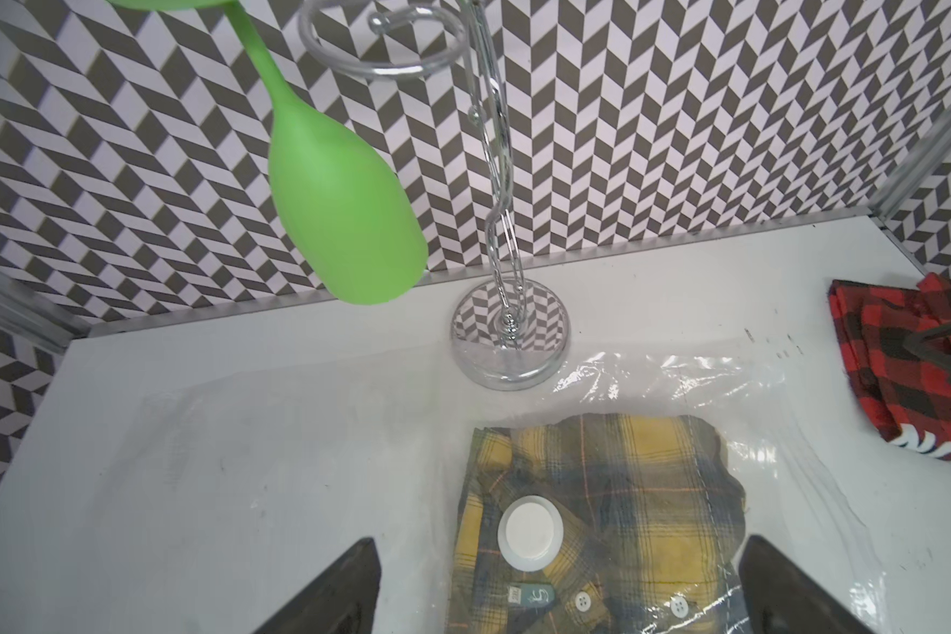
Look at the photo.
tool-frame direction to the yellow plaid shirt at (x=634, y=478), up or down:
Down
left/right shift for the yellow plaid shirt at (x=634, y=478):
Right: 0.089 meters
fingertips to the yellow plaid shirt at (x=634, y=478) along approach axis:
0.158 meters
